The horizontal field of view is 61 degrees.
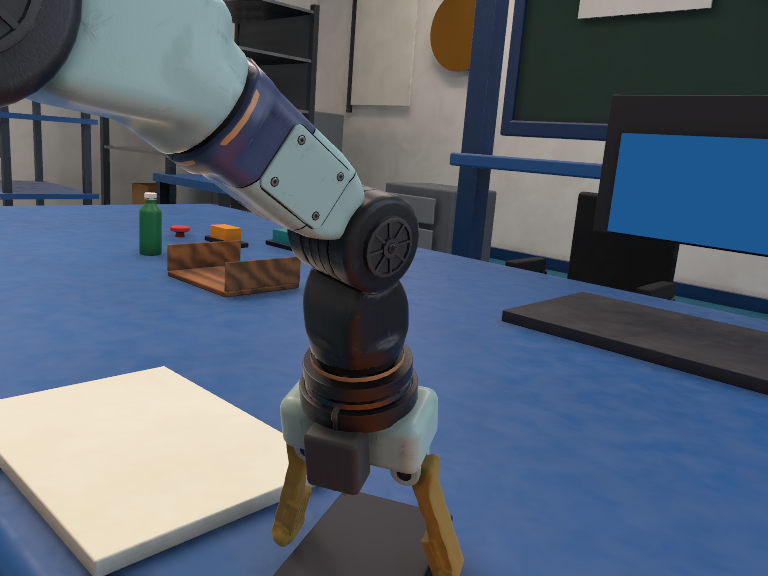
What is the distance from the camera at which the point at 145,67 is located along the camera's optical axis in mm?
215

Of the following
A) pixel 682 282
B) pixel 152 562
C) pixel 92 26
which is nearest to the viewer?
pixel 92 26

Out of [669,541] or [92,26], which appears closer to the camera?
[92,26]

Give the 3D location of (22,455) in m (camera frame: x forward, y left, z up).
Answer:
(0.563, 0.314, -0.146)

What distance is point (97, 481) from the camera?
531mm

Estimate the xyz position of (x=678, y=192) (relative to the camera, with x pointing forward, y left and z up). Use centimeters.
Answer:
(124.6, -56.7, 18.4)

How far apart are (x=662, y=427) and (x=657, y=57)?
69.88 inches

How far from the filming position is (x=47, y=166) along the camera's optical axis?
6671 mm

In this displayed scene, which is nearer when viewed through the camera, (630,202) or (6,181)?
(630,202)

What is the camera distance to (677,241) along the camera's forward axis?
1.26 m

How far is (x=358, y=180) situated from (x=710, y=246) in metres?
1.11

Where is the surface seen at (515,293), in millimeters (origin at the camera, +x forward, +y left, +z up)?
(1461, -297, -12)

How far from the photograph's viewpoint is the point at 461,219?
8.978 ft

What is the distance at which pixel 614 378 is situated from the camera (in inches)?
36.69

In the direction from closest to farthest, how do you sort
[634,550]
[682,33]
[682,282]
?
[634,550] → [682,33] → [682,282]

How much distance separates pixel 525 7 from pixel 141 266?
180.3 centimetres

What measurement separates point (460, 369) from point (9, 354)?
60.2 centimetres

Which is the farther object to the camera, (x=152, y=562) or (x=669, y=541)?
(x=669, y=541)

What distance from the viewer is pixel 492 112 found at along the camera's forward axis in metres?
2.65

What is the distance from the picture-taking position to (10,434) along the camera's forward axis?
59.8 cm

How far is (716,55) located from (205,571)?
7.149 ft

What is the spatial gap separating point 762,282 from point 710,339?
4988 millimetres

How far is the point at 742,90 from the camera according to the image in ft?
6.55
